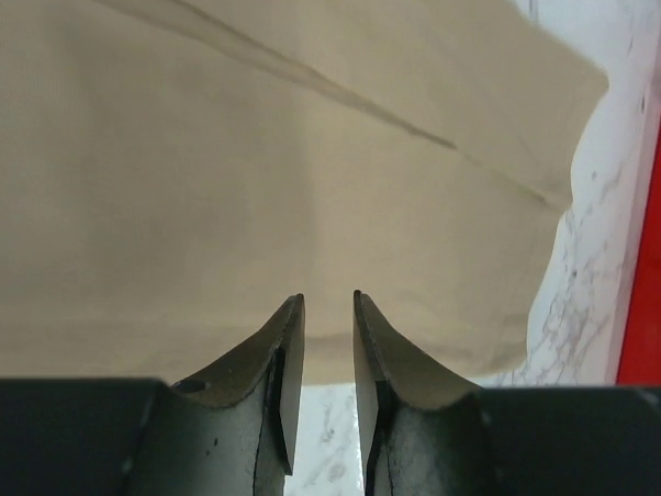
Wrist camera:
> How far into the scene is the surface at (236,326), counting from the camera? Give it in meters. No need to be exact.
0.19 m.
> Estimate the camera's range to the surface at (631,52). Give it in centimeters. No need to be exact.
32 cm.
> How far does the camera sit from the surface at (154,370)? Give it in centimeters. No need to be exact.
18 cm.
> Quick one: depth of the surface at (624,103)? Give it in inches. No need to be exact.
13 in.
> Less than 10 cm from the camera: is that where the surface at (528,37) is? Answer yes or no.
No.
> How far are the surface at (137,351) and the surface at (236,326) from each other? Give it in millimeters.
42 mm.
